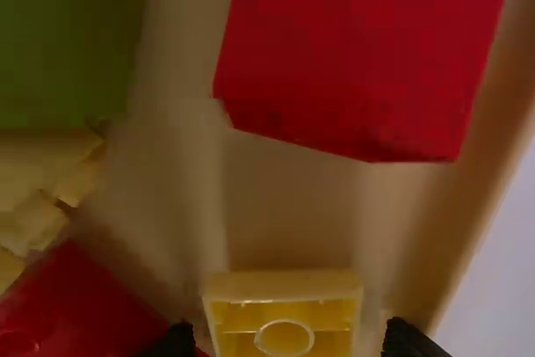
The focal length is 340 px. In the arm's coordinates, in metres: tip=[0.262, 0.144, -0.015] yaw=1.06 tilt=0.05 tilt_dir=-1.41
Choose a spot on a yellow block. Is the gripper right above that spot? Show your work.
Yellow block: pixel (285, 342)
Spot straight below the gripper: (290, 338)
Error right in the image ~ -0.002 m
Error up in the image ~ 0.001 m
Image right, in the arm's axes = (cos(yaw), sin(yaw)) = (cos(1.06), sin(1.06)) = (0.489, 0.872)
Image up, in the arm's axes = (-sin(yaw), cos(yaw)) = (-0.872, 0.489)
Move = error right * image right + error up * image up = -0.002 * (0.489, 0.872) + 0.001 * (-0.872, 0.489) = (-0.002, -0.001) m
Goal = tip + move = (0.262, 0.144) + (-0.002, -0.001) = (0.260, 0.143) m
Distance to move = sqrt((-0.002)**2 + (-0.001)**2) = 0.002 m
Lined up (within 0.02 m)? 0.002 < 0.02, so yes
